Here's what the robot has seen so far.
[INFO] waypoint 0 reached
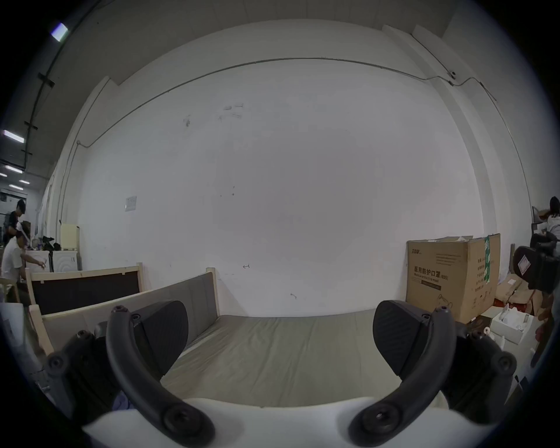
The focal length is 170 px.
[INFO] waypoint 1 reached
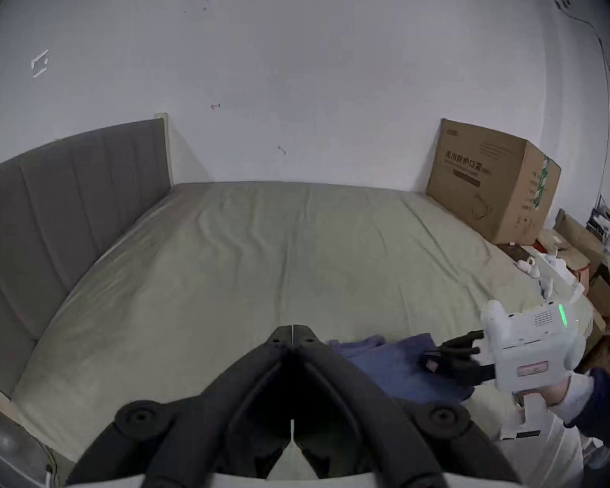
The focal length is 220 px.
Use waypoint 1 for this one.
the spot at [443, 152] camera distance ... 1087 millimetres.
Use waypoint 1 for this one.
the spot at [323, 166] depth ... 1120 millimetres.
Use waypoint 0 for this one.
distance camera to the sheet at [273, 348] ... 710 millimetres.
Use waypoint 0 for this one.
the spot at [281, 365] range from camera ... 566 millimetres.
